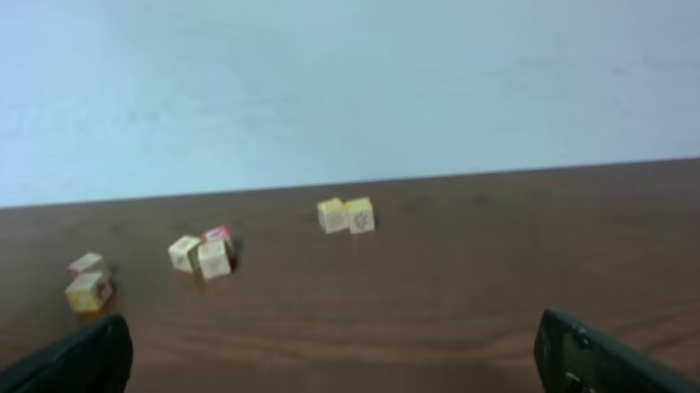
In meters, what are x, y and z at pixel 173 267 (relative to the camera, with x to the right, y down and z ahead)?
(-0.213, 0.085, 0.481)

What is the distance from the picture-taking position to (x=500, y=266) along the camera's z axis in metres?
0.41

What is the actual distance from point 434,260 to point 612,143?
323 mm

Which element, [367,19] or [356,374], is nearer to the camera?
[356,374]

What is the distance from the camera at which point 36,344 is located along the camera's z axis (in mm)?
388

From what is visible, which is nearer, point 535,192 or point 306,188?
point 535,192

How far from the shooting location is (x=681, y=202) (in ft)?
1.56

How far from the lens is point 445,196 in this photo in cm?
55.6

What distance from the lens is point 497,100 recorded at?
0.55m

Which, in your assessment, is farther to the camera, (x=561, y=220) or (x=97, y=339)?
(x=561, y=220)

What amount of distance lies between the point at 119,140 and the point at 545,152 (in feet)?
2.12

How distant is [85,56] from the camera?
584 mm

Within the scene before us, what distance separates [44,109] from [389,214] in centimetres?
57.8

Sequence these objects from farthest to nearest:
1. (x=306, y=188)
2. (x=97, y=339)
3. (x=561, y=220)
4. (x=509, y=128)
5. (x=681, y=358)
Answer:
(x=306, y=188) > (x=509, y=128) > (x=561, y=220) > (x=681, y=358) > (x=97, y=339)

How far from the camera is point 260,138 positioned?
61.4cm

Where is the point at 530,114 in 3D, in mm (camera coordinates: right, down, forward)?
(238, -109, 558)

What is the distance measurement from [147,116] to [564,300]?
0.60 metres

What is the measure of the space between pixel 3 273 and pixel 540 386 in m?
0.64

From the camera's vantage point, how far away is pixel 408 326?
0.36 meters

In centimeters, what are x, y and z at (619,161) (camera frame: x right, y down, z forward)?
(36.5, -4.8, 57.5)

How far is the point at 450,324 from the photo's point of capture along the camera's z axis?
35.4cm

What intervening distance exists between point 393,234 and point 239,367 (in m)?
0.23

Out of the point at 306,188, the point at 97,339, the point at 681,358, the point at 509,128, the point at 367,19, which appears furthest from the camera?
the point at 306,188
